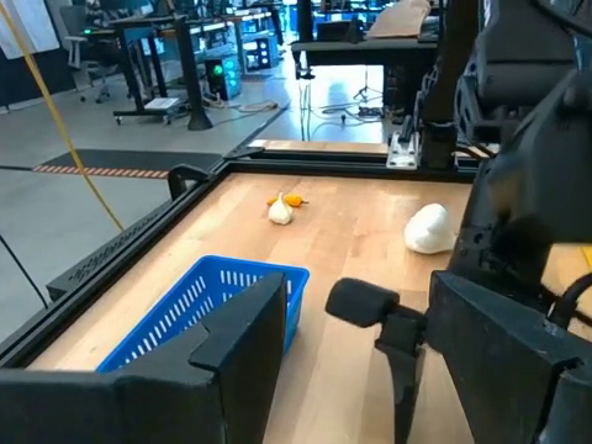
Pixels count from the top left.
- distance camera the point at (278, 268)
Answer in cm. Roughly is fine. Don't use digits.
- Thirty-seven centimetres.
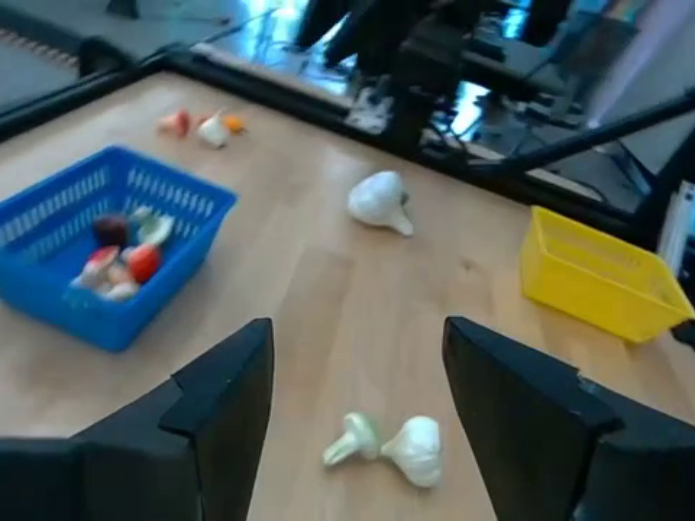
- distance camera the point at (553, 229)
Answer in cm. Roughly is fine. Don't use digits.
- Fifty-five centimetres.
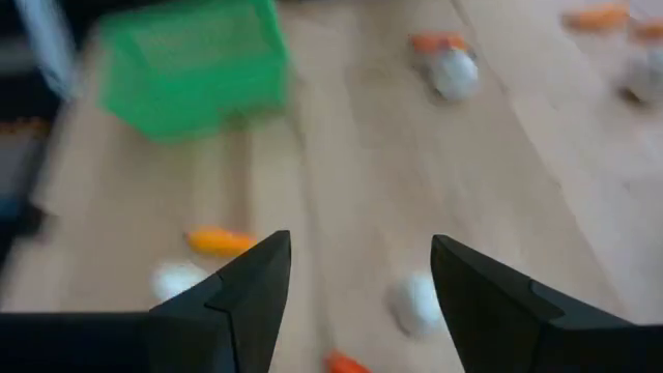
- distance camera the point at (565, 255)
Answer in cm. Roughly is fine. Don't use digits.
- Twenty-three centimetres.
